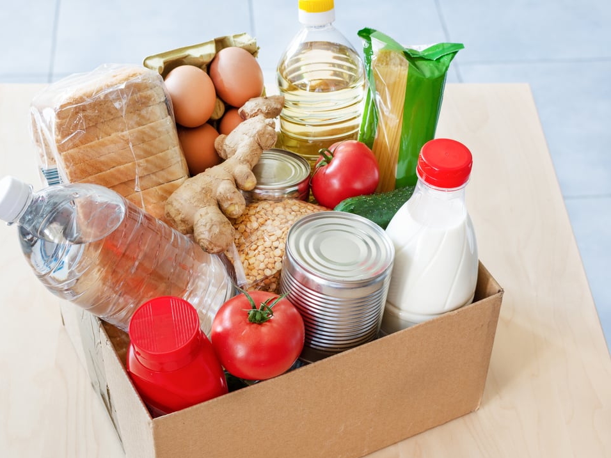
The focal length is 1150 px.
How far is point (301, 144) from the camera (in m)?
1.105
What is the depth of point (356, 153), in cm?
98.6
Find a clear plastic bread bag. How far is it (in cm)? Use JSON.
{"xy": [110, 134], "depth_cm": 96.3}
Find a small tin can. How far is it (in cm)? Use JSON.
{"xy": [336, 279], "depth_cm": 84.5}
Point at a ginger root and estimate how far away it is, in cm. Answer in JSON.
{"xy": [224, 179], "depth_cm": 96.9}
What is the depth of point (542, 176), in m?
1.163
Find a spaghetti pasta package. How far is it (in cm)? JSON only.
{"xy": [400, 102], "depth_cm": 98.6}
